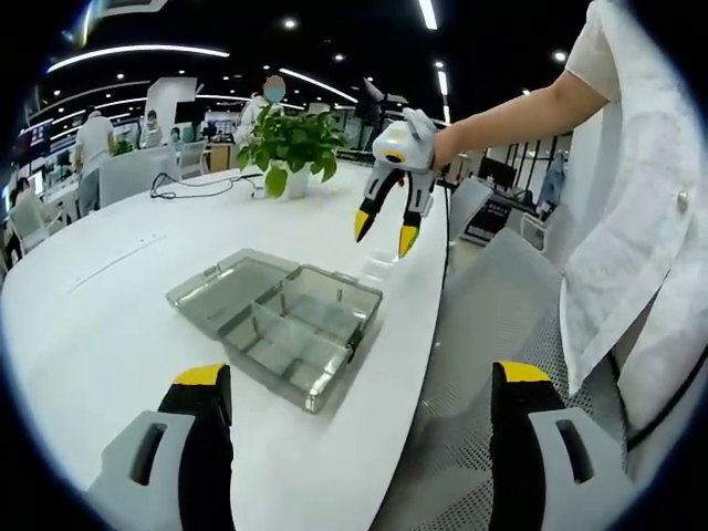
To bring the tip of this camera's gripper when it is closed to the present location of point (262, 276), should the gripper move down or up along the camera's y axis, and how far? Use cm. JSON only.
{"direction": "up", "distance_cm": 4.2}

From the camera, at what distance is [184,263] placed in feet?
1.085

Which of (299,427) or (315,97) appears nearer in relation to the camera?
(299,427)

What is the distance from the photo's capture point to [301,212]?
620 mm

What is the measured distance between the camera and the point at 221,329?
19.5cm

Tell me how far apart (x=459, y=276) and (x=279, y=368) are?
1.055ft

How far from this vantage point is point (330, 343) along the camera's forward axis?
19.6 centimetres

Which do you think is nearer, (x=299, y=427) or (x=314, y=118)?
(x=299, y=427)

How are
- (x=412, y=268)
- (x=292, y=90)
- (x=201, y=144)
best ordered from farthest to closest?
(x=292, y=90), (x=201, y=144), (x=412, y=268)

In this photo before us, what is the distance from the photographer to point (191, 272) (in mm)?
316

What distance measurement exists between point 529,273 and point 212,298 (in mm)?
391

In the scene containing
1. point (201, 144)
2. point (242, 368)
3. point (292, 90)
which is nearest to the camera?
point (242, 368)

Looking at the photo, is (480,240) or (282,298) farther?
(480,240)

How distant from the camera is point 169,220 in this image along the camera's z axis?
1.537 feet

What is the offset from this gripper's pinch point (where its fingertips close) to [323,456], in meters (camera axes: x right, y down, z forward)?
(-0.033, 0.102, 0.029)

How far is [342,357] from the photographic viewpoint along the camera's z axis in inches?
7.64

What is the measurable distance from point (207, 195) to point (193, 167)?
92.88 inches

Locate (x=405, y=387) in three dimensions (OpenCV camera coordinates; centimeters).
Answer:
(5.0, 13.1, 22.0)

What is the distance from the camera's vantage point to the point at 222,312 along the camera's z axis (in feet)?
0.758

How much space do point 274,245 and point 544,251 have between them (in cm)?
248.1

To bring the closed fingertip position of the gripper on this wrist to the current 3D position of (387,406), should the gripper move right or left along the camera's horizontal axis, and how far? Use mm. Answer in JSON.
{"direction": "right", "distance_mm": 25}

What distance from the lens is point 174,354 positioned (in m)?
0.188

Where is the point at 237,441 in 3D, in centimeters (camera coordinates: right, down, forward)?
(-10.4, 15.2, 13.6)

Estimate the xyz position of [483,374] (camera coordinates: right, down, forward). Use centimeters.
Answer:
(12.6, 11.0, 19.0)

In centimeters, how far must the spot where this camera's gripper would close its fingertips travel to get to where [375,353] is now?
15.1

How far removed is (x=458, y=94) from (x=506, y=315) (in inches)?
215.18

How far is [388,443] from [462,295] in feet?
0.793
